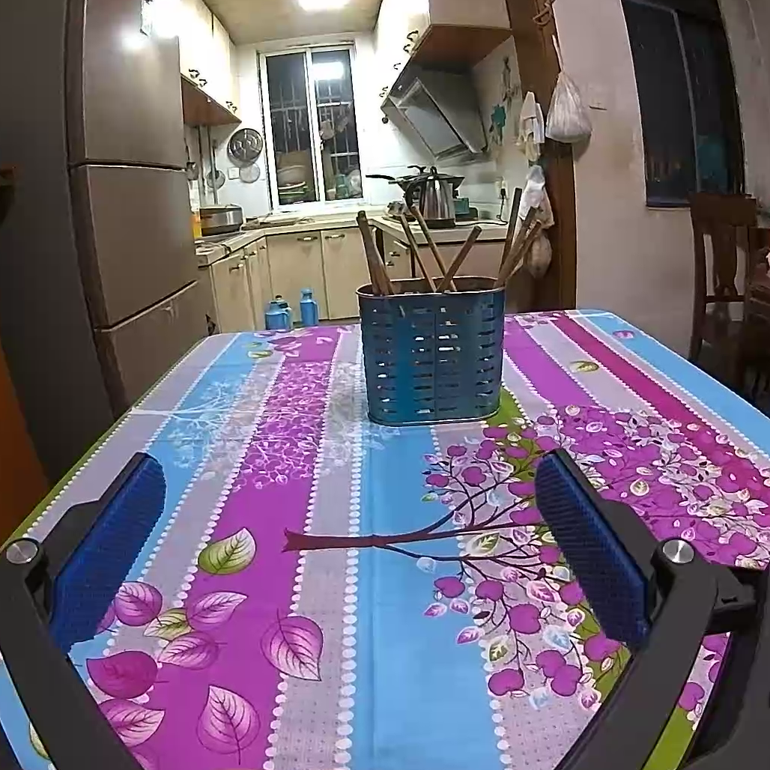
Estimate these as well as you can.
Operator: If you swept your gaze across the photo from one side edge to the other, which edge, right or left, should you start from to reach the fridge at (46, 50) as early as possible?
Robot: Left
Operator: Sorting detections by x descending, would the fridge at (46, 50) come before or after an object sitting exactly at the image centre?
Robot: After
